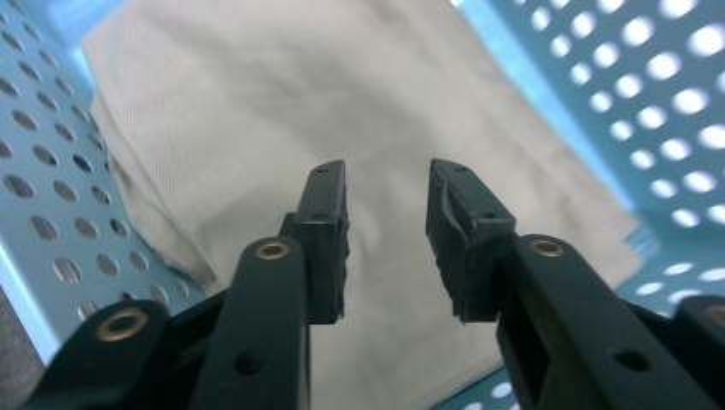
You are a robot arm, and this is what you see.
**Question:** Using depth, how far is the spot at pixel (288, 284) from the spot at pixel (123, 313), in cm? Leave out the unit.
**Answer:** 2.7

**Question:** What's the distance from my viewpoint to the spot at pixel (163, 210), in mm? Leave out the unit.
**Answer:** 164

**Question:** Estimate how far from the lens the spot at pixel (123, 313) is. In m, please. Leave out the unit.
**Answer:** 0.062

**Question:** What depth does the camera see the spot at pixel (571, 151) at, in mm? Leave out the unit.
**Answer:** 181

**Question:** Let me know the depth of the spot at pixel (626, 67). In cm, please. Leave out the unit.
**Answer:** 15.6

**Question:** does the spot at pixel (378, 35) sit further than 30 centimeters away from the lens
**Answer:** No

